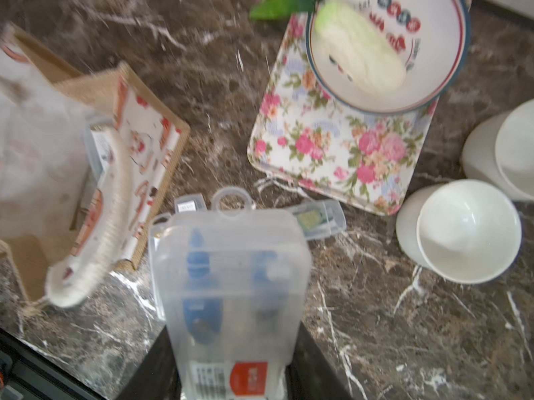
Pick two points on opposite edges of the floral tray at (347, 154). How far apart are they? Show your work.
Real size ≈ 21.5 cm
Opposite edges: (267, 87), (422, 143)
Size in pixels = sqrt((422 - 267)^2 + (143 - 87)^2) = 165 px
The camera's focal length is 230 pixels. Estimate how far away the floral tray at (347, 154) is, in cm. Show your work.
Distance = focal length * real size / size in pixels = 230 * 21.5 / 165 = 30.0 cm
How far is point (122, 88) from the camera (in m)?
0.188
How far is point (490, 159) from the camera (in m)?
0.258
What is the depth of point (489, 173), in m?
0.262
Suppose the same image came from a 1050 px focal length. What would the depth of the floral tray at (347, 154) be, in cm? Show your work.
Distance = focal length * real size / size in pixels = 1050 * 21.5 / 165 = 136.8 cm
